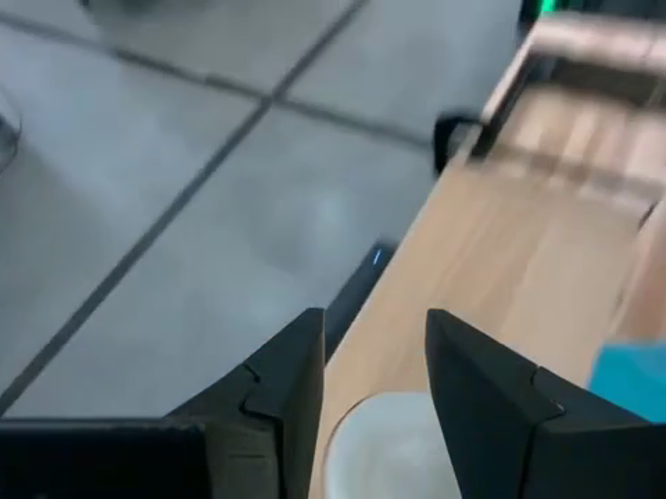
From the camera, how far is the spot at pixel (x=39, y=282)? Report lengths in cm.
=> 202.6 cm from the camera.
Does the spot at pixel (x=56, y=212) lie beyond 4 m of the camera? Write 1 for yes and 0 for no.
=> 0
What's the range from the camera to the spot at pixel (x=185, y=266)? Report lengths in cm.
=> 190.7 cm from the camera.
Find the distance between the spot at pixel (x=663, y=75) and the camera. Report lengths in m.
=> About 0.689 m.
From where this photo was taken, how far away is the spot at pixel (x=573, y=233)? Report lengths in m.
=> Somewhere near 0.430 m.
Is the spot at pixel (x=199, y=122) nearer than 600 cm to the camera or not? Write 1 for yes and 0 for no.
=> 1
